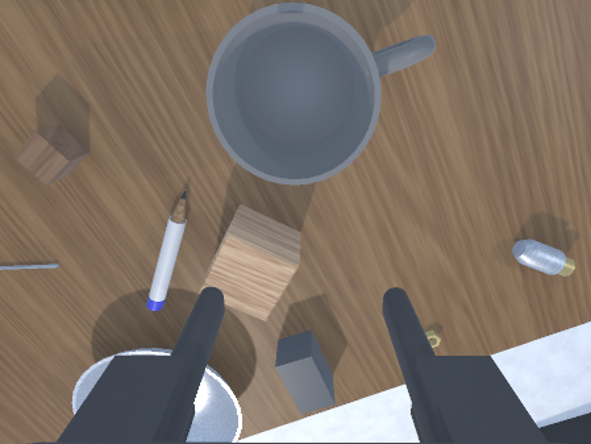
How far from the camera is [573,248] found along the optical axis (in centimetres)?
28.7

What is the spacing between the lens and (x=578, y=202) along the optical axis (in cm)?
27.1

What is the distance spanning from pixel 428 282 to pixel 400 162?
0.350 ft

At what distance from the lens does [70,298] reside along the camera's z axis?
0.321 meters

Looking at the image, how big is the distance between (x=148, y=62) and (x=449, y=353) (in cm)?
33.8

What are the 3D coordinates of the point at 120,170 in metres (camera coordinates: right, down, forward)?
(-0.128, -0.038, 0.273)

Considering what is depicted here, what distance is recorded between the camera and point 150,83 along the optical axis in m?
0.247

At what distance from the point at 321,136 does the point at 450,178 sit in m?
0.101

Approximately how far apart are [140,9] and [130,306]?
229 millimetres

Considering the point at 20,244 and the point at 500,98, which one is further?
the point at 20,244

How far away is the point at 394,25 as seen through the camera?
0.228 meters

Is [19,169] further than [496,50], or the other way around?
[19,169]

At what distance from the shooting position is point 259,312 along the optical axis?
257 mm

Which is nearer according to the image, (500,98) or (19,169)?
(500,98)

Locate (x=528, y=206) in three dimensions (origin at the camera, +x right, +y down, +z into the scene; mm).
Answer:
(176, -12, 274)

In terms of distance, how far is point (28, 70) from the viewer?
0.247 meters

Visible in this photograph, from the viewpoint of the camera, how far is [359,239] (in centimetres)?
29.0
